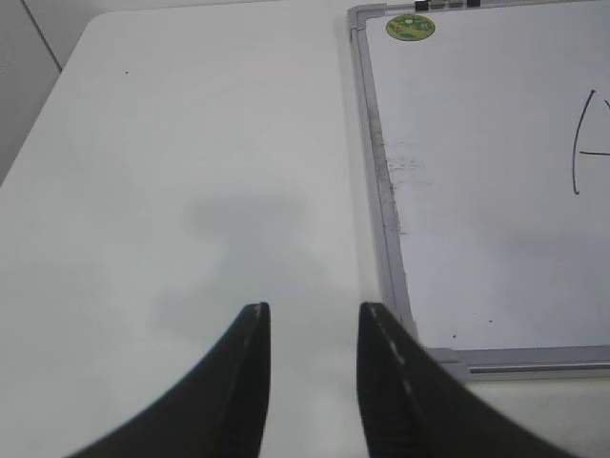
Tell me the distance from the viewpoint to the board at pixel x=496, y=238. Somewhere near 35.3 cm.
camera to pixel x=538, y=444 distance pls It's 6.3 cm away.
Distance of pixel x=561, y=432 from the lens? It's roughly 27.5 cm from the lens.
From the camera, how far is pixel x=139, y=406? Maybe 30.2 cm.
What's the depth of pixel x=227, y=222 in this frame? I'd estimate 38.9 cm.
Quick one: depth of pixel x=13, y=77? I'd say 57.5 cm.
